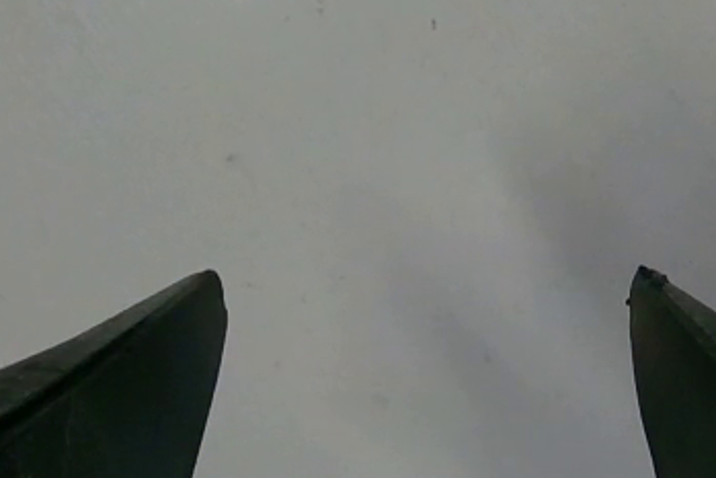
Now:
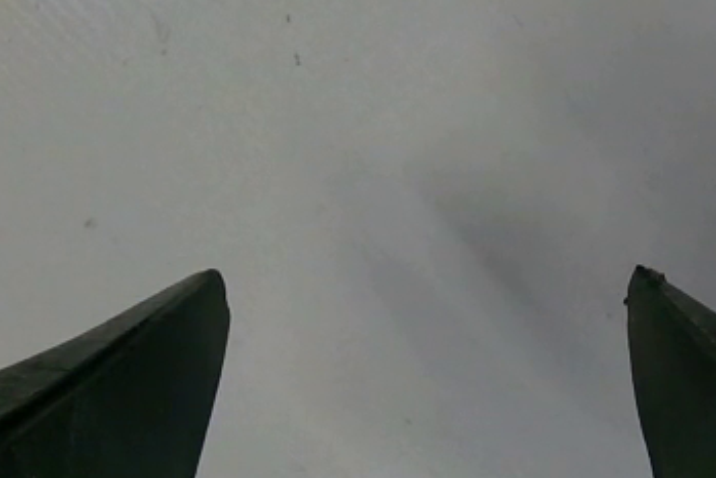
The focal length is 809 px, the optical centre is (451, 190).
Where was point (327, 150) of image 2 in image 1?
[448, 104]
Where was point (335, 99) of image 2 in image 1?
[461, 60]
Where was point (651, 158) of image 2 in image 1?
out of view
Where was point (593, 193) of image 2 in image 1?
[670, 155]
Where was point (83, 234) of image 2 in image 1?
[223, 168]
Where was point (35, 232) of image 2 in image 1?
[181, 164]
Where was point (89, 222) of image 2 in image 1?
[230, 157]
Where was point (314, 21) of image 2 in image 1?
out of view
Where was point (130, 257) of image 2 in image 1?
[261, 191]
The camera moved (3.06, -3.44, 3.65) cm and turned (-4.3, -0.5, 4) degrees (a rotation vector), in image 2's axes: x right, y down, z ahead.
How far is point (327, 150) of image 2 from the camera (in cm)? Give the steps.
Match in image 1: (448, 104)
Lens distortion: small
Corrected for the turn = (448, 104) rotated by (4.3, 0.5, -4) degrees = (447, 42)
Parallax in x = 447 - 327 = 120 px
Pixels from centre = 447 - 451 = -4 px
Depth = (focal length * move right - pixels from centre * move ahead) / parallax = (809 * 3.06 - (-4) * 3.65) / 120 = (2475.54 - (-14.6)) / 120 = 2490.14 / 120 = 20.8 cm
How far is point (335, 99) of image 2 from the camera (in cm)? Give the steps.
Match in image 1: (461, 60)
Lens distortion: small
Corrected for the turn = (461, 60) rotated by (4.3, 0.5, -4) degrees = (457, -4)
Parallax in x = 457 - 335 = 122 px
Pixels from centre = 457 - 451 = 6 px
Depth = (focal length * move right - pixels from centre * move ahead) / parallax = (809 * 3.06 - 6 * 3.65) / 122 = (2475.54 - 21.9) / 122 = 2453.64 / 122 = 20.1 cm
